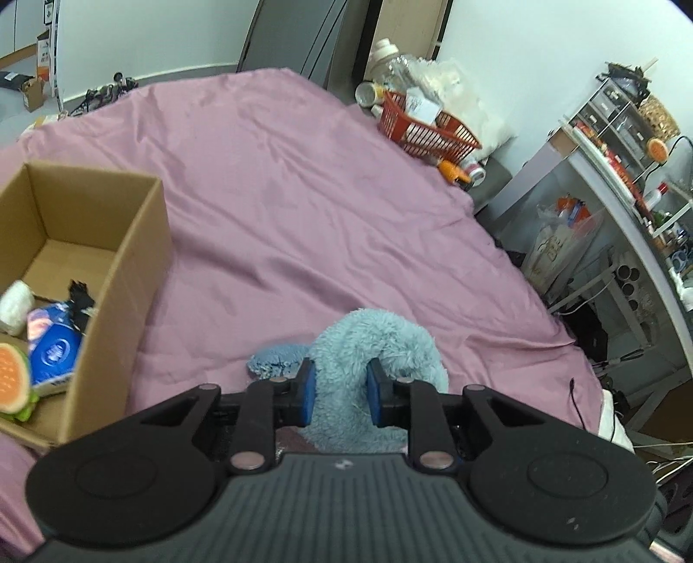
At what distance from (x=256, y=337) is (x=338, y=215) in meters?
0.18

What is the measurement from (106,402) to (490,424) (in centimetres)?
18.7

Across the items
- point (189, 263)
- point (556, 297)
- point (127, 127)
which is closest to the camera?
point (189, 263)

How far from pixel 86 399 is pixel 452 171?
23.91 inches

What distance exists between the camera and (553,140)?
0.36 m

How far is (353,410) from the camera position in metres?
0.13

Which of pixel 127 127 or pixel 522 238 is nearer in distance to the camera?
pixel 127 127

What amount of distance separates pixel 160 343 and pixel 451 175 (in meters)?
0.54

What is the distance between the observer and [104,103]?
80.7cm

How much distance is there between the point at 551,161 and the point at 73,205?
60.5 centimetres

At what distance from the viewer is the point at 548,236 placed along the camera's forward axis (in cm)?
68.0

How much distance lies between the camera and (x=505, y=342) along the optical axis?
34.8cm

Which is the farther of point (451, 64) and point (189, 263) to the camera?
point (451, 64)

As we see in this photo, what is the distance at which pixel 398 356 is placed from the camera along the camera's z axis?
143 millimetres

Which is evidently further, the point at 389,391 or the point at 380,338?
the point at 380,338

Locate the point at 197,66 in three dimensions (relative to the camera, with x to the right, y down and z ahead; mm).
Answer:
(-674, -1037, 1122)

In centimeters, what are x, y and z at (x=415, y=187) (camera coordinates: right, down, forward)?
(11.0, -15.4, 46.3)

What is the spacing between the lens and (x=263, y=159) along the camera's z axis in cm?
37.3

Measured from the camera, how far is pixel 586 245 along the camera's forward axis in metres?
0.62

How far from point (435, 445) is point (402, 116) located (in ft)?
1.79

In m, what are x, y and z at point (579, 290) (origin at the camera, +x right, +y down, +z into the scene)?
(0.606, 0.003, 0.661)

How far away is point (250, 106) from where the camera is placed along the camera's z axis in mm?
421

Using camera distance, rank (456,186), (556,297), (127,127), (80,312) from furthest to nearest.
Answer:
1. (556,297)
2. (456,186)
3. (127,127)
4. (80,312)
